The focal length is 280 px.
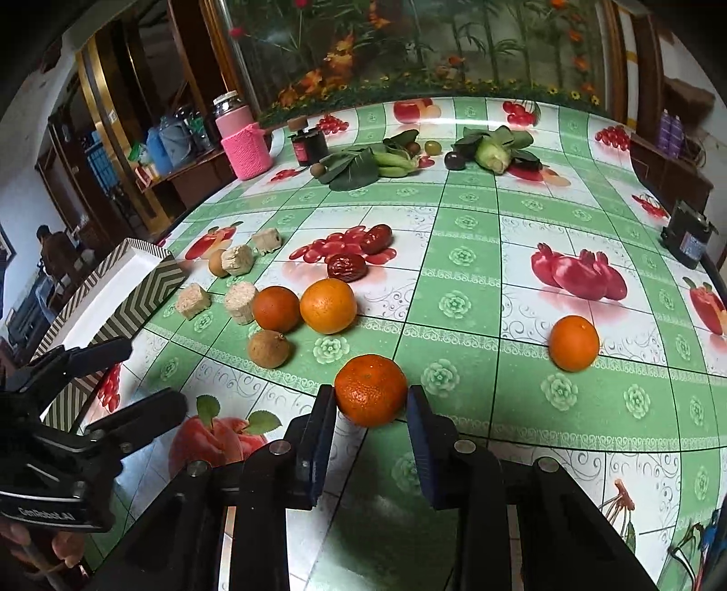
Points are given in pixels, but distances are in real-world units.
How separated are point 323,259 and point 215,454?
0.169 m

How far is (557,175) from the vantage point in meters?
0.275

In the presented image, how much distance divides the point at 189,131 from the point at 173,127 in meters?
0.108

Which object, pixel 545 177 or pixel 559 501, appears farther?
pixel 545 177

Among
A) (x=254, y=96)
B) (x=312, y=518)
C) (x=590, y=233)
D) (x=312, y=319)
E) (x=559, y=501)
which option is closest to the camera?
(x=559, y=501)

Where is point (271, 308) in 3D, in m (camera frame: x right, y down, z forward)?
(-0.059, -0.009, 0.168)

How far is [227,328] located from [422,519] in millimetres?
187

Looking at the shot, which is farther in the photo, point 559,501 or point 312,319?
point 312,319

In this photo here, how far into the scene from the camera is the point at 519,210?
22.8 centimetres

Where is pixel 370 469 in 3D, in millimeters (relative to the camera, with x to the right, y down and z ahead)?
(2, 68, 118)

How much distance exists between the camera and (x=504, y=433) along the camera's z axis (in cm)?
11.6

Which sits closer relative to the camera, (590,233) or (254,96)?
(590,233)

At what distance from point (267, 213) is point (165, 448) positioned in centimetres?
28.7

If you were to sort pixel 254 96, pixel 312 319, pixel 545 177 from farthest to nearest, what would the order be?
1. pixel 254 96
2. pixel 545 177
3. pixel 312 319

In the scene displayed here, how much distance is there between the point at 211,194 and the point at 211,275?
31.6 cm

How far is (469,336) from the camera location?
156 millimetres

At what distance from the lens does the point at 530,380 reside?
0.130 metres

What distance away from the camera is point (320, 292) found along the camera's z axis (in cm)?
15.9

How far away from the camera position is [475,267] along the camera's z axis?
7.47 inches

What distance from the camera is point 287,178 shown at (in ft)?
1.311

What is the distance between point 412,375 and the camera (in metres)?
0.148

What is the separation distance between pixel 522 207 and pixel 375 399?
0.245 meters

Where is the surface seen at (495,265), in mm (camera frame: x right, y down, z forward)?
(96, -43, 188)
